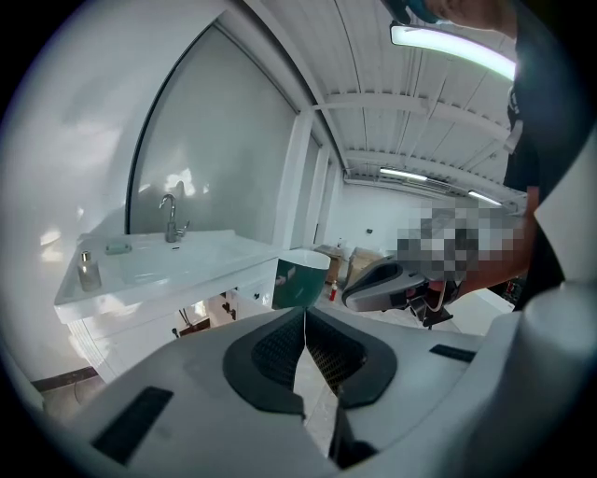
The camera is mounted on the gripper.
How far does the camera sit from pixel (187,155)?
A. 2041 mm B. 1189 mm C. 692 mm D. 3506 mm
C. 692 mm
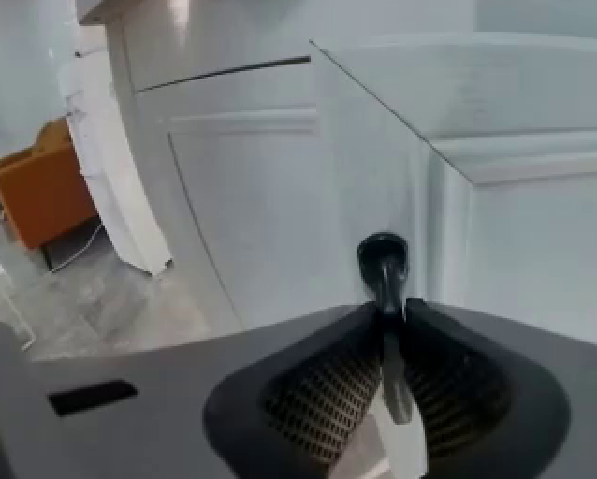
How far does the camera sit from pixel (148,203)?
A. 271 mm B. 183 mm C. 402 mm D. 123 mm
C. 402 mm
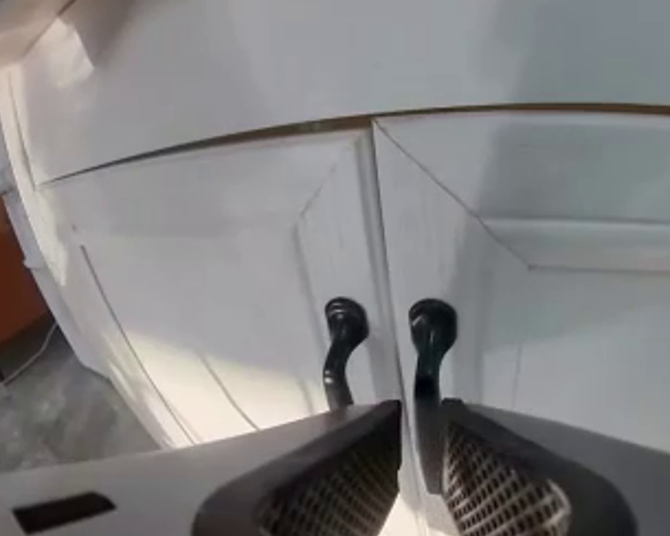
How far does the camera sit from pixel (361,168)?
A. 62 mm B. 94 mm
B. 94 mm
